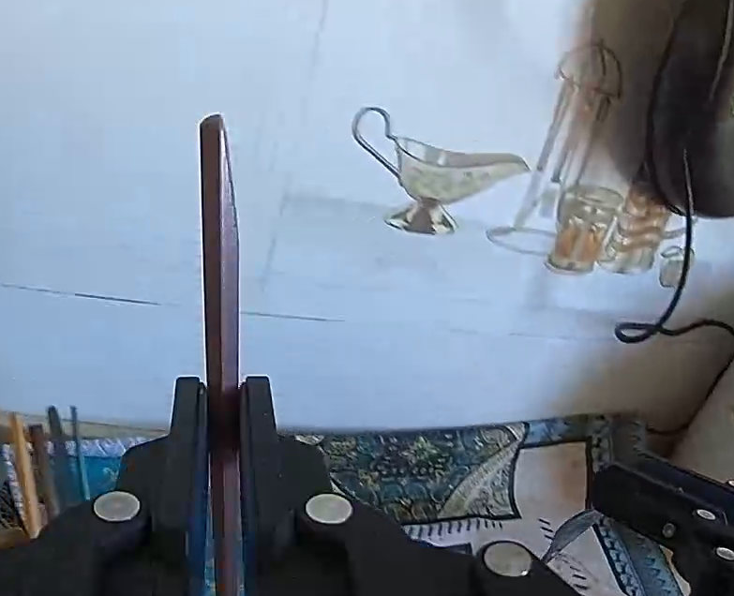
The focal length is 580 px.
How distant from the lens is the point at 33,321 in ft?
1.160

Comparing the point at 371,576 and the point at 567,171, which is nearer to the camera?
the point at 371,576

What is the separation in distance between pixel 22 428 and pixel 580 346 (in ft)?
1.506

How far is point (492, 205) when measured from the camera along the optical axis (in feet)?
1.308

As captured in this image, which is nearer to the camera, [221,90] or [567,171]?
[221,90]

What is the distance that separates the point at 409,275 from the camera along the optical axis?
414mm

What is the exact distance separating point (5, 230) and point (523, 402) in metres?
0.464

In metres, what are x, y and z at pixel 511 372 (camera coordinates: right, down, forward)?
(0.132, 0.067, 0.507)

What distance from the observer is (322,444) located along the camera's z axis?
0.469 meters

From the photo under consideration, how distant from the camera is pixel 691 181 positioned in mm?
366

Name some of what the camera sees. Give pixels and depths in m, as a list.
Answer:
- white tiled wall (85, 21): 0.257 m
- gravy-boat decal (441, 171): 0.373 m

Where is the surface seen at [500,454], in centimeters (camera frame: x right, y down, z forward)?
(13.7, 15.4, 55.0)

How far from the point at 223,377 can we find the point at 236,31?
0.242m

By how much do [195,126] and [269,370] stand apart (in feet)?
0.649

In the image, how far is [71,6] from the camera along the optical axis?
25.0cm

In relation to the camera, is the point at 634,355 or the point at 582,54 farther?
the point at 634,355

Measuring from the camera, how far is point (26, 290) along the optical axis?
1.110 feet

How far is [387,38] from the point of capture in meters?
0.312
